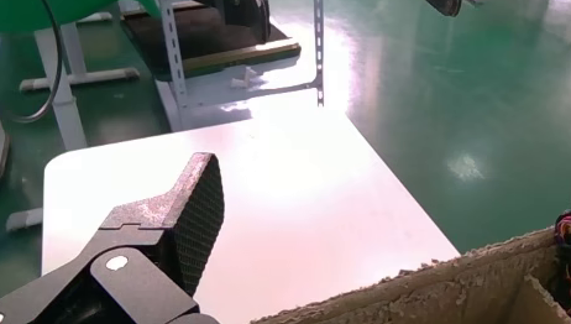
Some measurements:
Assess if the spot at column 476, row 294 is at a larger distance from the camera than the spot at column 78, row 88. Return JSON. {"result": false}
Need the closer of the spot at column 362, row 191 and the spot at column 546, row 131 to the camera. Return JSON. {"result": "spot at column 362, row 191"}
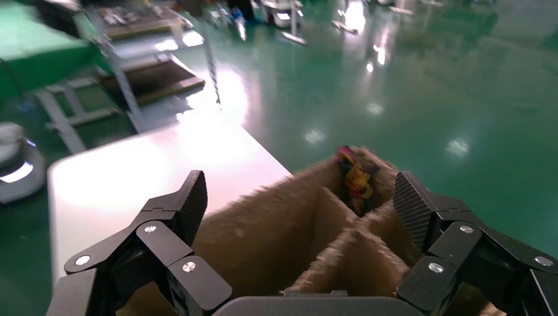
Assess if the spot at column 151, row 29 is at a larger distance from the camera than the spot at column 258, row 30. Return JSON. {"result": false}
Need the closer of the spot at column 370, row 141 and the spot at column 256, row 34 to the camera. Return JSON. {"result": "spot at column 370, row 141"}
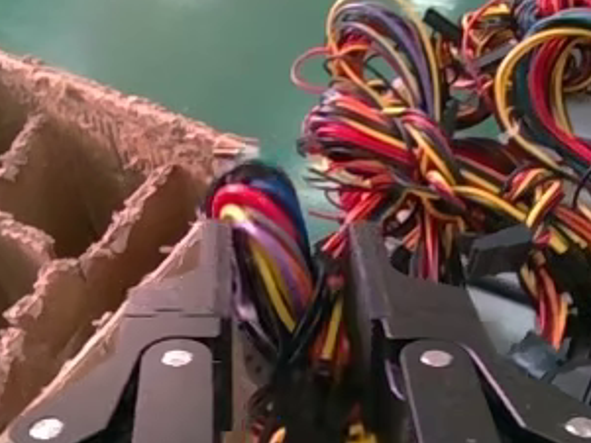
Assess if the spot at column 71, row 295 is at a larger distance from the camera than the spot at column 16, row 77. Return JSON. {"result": false}
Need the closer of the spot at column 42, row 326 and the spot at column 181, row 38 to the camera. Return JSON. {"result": "spot at column 42, row 326"}
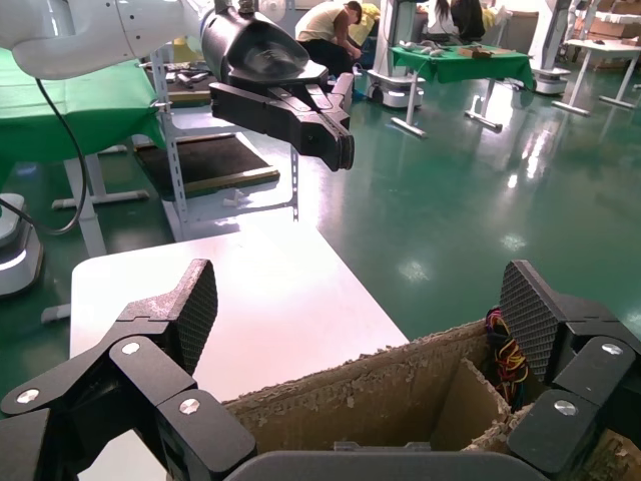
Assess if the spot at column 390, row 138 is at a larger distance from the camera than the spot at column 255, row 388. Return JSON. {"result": true}
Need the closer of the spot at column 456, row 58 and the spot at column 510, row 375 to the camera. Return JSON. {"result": "spot at column 510, row 375"}
